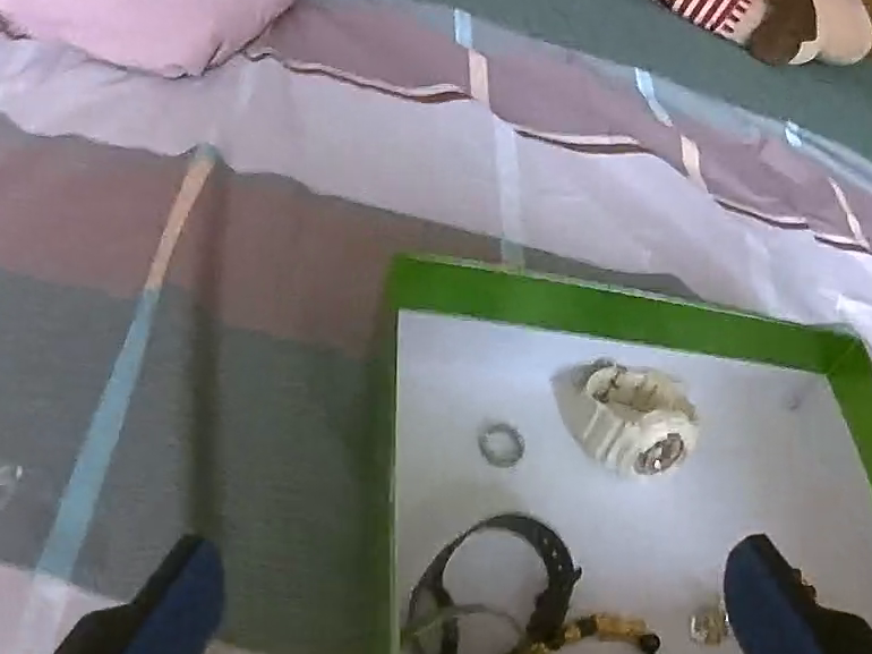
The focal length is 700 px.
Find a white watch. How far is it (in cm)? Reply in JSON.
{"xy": [631, 416], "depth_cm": 32.0}
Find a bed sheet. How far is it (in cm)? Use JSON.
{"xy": [65, 289], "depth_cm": 31.0}
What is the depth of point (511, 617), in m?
0.274
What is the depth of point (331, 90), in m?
0.489
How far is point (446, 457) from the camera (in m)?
0.316
